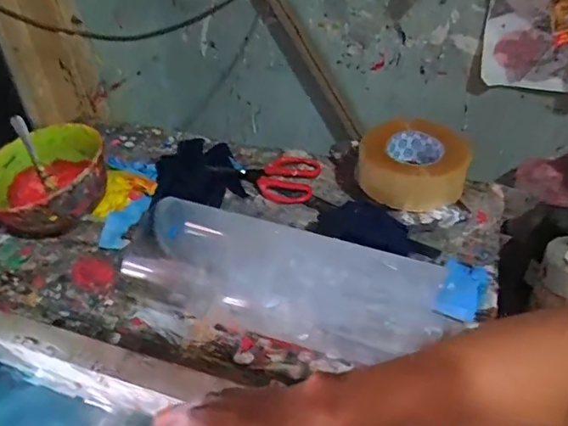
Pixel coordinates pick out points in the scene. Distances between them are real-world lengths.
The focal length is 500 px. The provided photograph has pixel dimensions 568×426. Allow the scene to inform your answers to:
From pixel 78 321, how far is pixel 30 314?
0.058 meters

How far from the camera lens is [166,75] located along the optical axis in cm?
110.4

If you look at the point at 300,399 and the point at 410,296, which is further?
the point at 410,296

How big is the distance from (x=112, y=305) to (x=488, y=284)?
42.7 cm

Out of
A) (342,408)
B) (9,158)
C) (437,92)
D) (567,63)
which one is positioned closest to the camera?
(342,408)

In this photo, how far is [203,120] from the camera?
114.8 cm

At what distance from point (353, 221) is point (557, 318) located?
12.11 inches

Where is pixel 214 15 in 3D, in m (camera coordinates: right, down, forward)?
(-0.142, -0.402, 1.017)

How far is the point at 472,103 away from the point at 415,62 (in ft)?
0.440

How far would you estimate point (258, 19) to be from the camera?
3.279ft

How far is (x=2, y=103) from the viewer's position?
3.019 ft

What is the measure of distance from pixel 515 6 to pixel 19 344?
882 millimetres

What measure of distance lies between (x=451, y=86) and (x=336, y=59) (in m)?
0.228

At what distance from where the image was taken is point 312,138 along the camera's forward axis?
3.626ft

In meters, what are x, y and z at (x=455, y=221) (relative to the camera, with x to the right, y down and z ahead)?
(0.217, 0.010, 0.633)

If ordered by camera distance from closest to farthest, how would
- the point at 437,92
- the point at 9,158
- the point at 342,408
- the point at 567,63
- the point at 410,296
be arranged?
the point at 342,408, the point at 410,296, the point at 9,158, the point at 567,63, the point at 437,92

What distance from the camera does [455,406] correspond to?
0.326 m

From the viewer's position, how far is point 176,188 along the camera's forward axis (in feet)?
2.291

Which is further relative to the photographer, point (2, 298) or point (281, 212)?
point (281, 212)

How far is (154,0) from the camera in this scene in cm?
100.6

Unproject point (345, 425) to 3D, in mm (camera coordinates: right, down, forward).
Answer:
(39, 137, 323)

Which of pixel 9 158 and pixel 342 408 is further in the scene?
pixel 9 158

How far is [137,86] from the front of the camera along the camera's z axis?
1.100 metres
